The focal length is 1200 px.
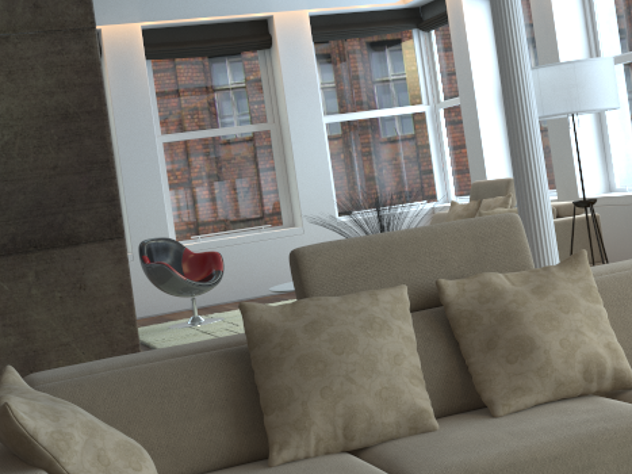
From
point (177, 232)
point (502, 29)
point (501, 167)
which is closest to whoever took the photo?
point (502, 29)

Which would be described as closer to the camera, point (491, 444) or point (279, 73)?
point (491, 444)

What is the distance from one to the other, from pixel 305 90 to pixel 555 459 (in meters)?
10.3

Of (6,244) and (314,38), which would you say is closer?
(6,244)

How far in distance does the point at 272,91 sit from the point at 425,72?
1.86 meters

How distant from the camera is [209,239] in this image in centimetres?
1322

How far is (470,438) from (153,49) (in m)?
10.2

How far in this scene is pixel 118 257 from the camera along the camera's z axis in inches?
231

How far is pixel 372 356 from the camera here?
343 cm

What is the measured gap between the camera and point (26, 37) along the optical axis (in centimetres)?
573

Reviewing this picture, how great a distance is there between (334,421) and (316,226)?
9.89 m

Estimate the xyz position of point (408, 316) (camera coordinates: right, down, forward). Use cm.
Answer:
(28, 24, 360)

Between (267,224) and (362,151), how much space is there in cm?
138

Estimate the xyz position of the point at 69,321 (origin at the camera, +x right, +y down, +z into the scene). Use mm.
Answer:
(-1129, 385, 5796)

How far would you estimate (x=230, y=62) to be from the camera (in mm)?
13323

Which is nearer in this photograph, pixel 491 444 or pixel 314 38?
pixel 491 444

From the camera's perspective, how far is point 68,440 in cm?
286

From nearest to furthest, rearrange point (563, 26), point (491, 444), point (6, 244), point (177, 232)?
point (491, 444) → point (6, 244) → point (563, 26) → point (177, 232)

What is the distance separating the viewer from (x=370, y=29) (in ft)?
44.6

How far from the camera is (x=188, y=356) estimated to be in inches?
140

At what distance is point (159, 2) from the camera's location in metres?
11.3

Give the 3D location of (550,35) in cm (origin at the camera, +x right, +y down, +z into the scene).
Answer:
(207, -178, 1044)

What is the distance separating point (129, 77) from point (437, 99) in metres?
3.57
